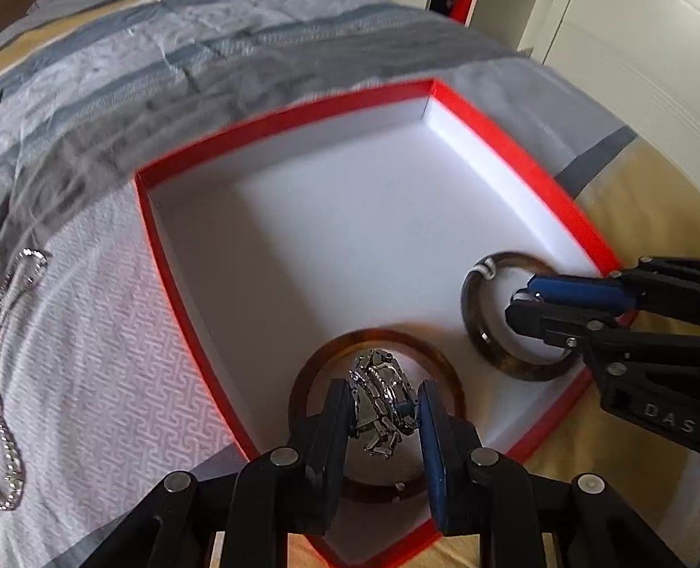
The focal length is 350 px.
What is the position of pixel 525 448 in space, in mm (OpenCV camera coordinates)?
(68, 65, 116)

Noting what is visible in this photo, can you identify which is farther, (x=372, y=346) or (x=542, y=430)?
(x=372, y=346)

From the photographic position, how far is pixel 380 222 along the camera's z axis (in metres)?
0.20

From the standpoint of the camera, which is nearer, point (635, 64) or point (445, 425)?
point (445, 425)

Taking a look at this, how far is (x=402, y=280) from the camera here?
180mm

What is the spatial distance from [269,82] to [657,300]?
33.6 centimetres

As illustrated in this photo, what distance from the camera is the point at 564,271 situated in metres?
0.19

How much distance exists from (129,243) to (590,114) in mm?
485

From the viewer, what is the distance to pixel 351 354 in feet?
0.50

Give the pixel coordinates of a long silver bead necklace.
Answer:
[11,462]

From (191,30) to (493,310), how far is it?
0.57 metres

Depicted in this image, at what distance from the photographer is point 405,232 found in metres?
0.20

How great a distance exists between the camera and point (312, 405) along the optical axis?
141mm

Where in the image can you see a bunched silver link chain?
[380, 402]

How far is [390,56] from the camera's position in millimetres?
339

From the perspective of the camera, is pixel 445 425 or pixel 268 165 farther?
pixel 268 165

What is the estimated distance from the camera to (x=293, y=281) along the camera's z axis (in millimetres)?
174

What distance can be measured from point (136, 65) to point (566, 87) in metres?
0.57

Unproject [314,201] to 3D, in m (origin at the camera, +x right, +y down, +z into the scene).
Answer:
(-0.021, -0.048, 0.201)
